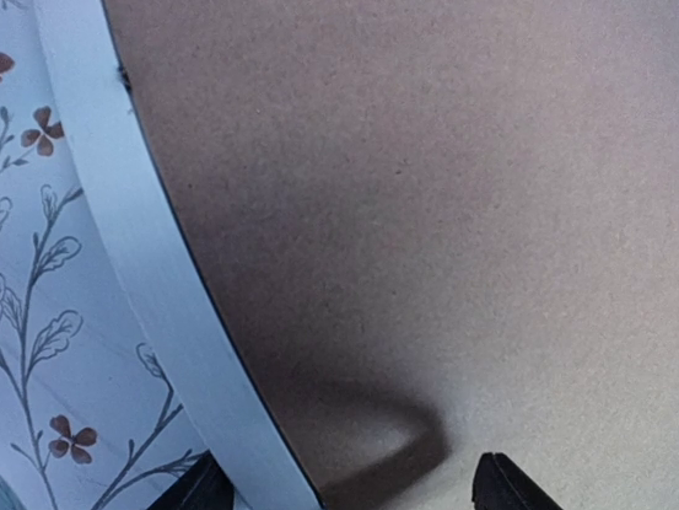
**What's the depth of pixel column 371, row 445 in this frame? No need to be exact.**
10 centimeters.

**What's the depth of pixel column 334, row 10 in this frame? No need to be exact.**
10 centimeters.

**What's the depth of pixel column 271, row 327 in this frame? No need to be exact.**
10 centimeters.

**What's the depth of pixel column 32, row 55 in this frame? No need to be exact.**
8 centimeters.

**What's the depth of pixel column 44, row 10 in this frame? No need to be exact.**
7 centimeters.

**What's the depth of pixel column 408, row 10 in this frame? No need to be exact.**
10 centimeters.

